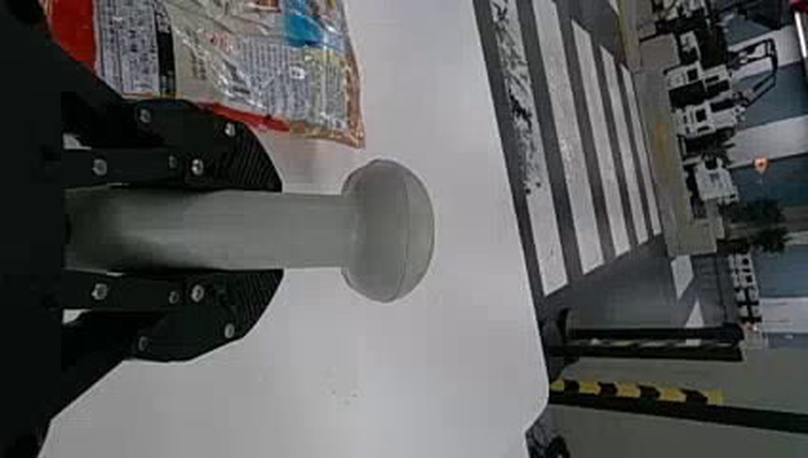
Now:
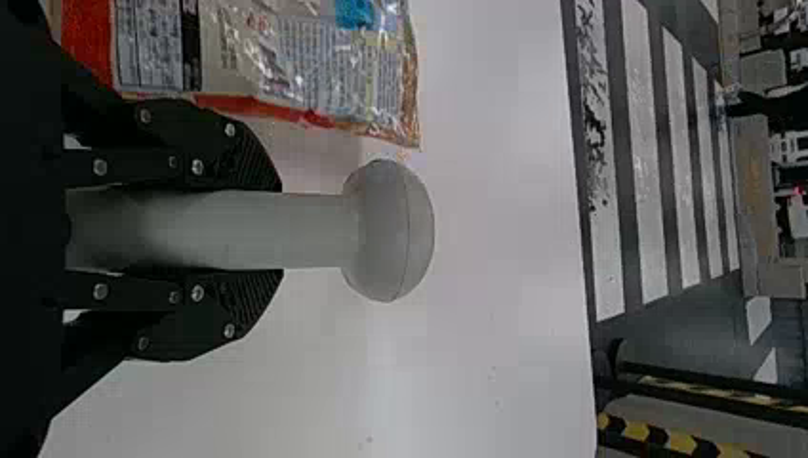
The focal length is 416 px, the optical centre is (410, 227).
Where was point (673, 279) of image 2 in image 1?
[607, 248]
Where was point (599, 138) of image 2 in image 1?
[526, 125]
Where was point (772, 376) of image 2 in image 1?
[699, 322]
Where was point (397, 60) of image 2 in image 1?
[341, 72]
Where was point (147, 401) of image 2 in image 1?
[164, 376]
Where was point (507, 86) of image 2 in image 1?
[436, 84]
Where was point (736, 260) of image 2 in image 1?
[658, 225]
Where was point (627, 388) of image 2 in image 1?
[579, 352]
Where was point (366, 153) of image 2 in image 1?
[319, 154]
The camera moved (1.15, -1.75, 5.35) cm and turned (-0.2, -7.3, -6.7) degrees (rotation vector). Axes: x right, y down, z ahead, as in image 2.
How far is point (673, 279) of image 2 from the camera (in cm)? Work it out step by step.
Match in image 1: (607, 248)
Lens distortion: small
Corrected for the turn = (607, 248) rotated by (0.2, 7.3, 6.7) degrees = (672, 276)
Shift in y = 276 - 279 = -3 px, too small to triangulate
Depth ≈ 326.7 cm
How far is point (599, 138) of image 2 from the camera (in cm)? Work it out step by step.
Match in image 1: (526, 125)
Lens distortion: small
Corrected for the turn = (526, 125) rotated by (0.2, 7.3, 6.7) degrees = (598, 137)
Shift in x = 598 - 599 = -1 px, too small to triangulate
Depth ≈ 246.4 cm
